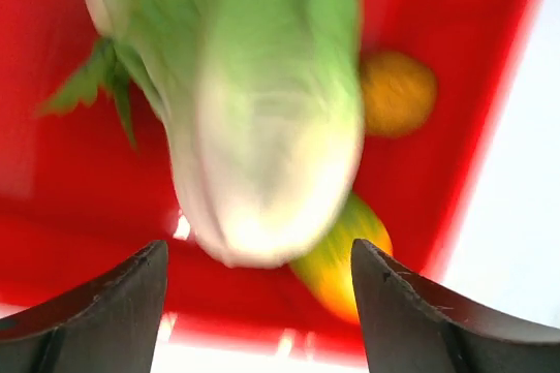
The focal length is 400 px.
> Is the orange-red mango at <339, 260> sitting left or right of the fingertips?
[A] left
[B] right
B
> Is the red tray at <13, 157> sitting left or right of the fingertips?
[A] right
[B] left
B
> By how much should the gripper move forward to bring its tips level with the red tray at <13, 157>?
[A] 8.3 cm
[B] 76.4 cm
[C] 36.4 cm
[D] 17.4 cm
A
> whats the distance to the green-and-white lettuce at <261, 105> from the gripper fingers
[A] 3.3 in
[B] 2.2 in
B
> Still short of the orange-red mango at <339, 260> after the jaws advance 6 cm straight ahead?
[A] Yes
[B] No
B
